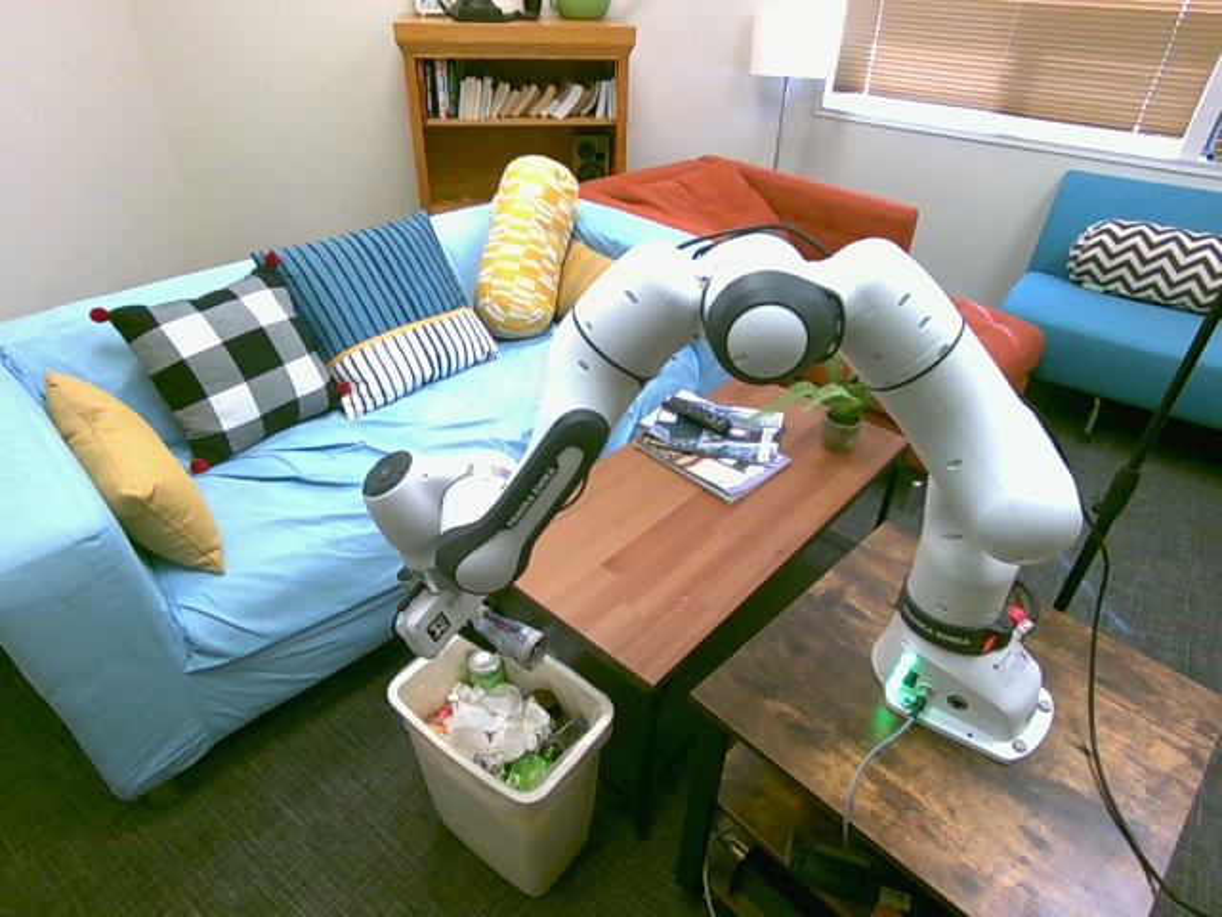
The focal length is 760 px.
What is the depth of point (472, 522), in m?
0.801
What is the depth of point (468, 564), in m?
0.798
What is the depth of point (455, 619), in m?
0.983
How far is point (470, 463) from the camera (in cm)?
87.6
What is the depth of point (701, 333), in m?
0.758
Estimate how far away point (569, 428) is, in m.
0.749
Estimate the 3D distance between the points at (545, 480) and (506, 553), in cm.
9.5
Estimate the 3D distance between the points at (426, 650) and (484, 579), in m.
0.207
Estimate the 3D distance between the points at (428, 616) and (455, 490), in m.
0.189
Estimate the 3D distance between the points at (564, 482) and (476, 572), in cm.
13.7
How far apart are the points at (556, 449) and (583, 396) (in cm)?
5.9
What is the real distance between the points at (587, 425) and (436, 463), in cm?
21.5
